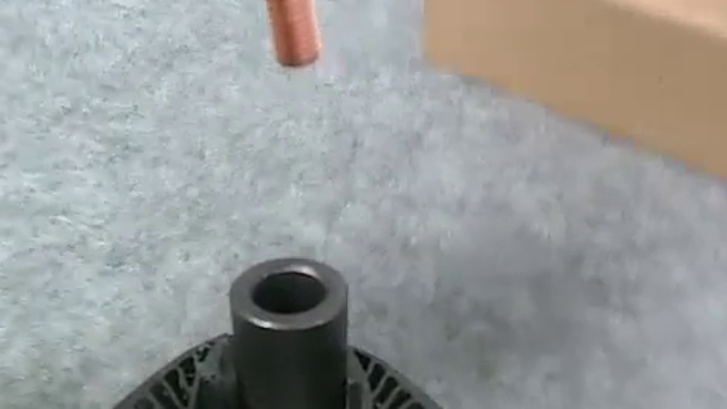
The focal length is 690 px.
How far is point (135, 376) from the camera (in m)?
0.258
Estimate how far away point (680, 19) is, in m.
0.260
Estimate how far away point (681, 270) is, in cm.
27.5
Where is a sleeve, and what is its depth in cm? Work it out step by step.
Pixel: (286, 363)
Endpoints: (234, 372), (346, 367)
Apparent span = √((346 − 234)² + (372 − 367)²) = 112 px
Physical span ≈ 1.9 cm
Distance from the camera = focal length × physical span / apparent span = 690 × 1.9 / 112 = 11.7 cm
